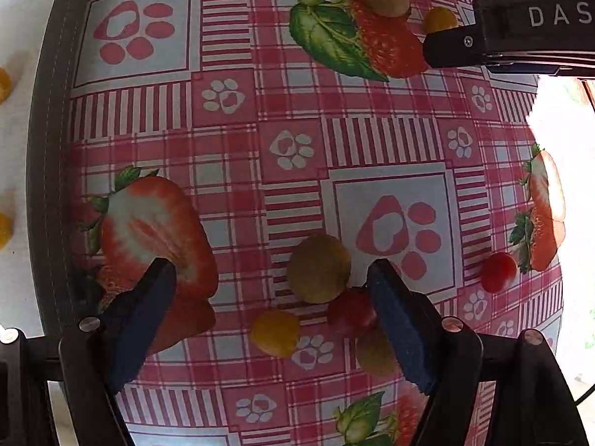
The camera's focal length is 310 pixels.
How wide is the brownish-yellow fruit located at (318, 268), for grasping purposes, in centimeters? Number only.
2.4
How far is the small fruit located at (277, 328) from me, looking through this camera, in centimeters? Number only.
11.2
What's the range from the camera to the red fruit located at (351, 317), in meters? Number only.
0.113
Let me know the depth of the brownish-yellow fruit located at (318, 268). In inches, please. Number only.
4.4
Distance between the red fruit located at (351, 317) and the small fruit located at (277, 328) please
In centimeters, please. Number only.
3.1
